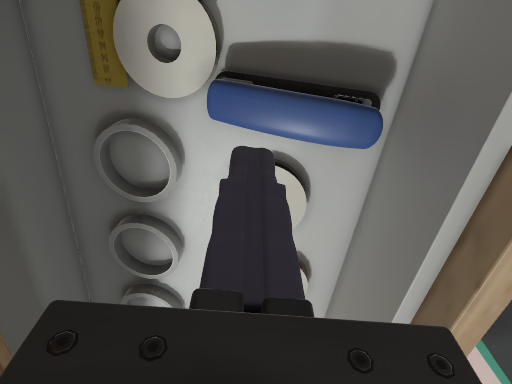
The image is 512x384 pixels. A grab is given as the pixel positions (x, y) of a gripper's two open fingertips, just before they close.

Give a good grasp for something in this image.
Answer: [[286, 141], [298, 72]]

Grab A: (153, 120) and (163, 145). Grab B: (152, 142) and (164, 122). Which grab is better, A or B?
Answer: B

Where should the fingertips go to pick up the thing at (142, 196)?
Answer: [[157, 176], [178, 196]]

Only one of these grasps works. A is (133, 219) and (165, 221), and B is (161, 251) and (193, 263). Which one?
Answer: B

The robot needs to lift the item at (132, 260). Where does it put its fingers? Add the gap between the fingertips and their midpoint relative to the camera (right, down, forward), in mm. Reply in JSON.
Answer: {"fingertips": [[165, 254], [186, 267]], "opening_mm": 31, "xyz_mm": [-104, 90, 404]}

